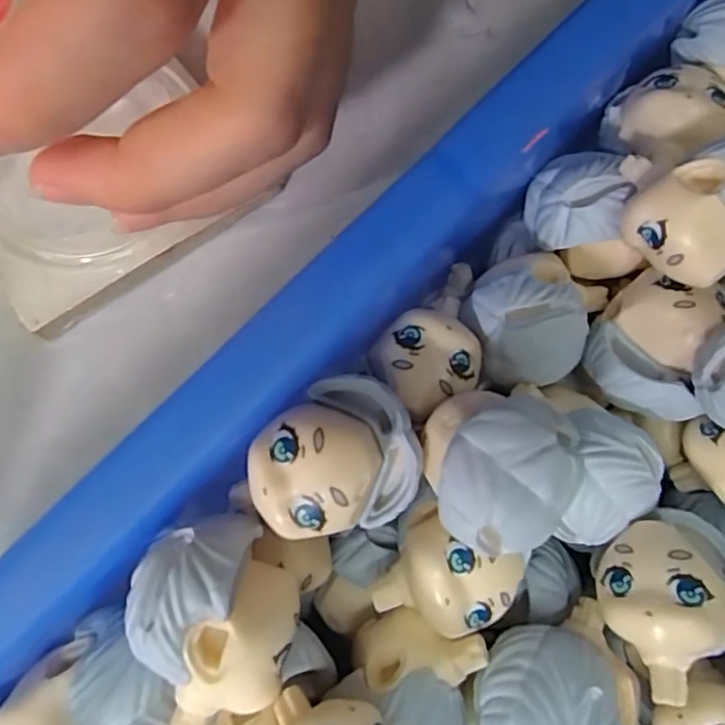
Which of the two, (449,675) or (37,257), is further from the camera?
(37,257)

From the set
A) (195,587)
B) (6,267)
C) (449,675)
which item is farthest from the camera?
(6,267)

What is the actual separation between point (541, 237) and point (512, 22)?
0.081m

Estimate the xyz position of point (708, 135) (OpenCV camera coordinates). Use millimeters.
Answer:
(63, -41, 105)

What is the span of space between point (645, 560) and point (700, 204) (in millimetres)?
57

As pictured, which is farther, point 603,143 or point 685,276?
point 603,143

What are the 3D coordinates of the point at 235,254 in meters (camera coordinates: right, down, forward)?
(-0.033, -0.029, 0.156)

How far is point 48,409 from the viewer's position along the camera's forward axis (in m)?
0.152

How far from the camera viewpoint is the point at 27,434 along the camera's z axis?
0.151 m

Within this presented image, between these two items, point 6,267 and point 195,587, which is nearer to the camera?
point 195,587

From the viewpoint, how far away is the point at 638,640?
0.102m

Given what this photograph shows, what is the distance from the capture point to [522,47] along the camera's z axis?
0.156 meters

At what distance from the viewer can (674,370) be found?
0.106 m

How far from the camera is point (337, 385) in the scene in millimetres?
101

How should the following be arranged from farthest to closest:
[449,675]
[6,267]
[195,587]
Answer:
1. [6,267]
2. [449,675]
3. [195,587]

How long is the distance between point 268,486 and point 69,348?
3.56 inches

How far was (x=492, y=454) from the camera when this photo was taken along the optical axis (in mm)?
88

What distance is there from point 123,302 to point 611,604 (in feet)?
0.419

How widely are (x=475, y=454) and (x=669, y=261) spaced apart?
46 mm

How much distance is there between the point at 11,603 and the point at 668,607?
9.7 centimetres

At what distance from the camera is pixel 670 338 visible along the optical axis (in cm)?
10.4

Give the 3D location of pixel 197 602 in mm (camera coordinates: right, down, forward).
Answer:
(-22, 31, 85)

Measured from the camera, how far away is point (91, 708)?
9.3 cm
